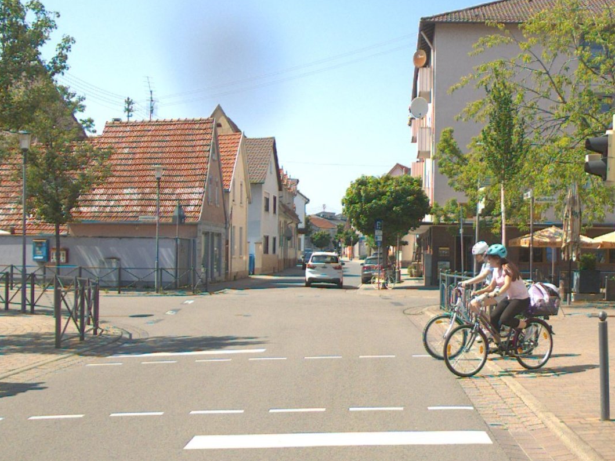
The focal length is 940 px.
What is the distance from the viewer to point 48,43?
17278mm

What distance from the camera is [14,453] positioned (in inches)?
298

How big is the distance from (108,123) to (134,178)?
4.26 m

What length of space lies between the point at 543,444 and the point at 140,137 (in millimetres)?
41365

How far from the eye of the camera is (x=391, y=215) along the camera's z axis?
137 ft

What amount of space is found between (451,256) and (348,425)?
37305 millimetres

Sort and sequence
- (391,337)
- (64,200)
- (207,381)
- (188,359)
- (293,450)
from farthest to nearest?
(64,200)
(391,337)
(188,359)
(207,381)
(293,450)

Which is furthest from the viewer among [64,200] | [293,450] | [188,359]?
[64,200]

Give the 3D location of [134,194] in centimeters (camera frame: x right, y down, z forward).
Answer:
(-799, -157, 4469)

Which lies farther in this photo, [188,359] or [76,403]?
[188,359]

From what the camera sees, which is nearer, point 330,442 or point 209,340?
point 330,442

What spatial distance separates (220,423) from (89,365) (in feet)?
17.6

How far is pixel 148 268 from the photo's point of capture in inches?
1534

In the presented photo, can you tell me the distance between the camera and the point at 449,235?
44739 mm

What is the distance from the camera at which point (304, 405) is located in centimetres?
911

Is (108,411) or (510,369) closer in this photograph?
(108,411)

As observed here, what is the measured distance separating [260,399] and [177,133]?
37874 mm

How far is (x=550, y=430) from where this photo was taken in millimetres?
7652

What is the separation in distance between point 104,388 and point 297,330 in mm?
8211

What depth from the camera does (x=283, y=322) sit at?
21181 millimetres

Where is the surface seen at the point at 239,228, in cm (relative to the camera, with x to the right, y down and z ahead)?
(-380, -8, 5321)

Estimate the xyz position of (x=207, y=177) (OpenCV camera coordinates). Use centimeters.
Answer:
(-460, -233, 4428)

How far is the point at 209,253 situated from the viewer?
45.6 m
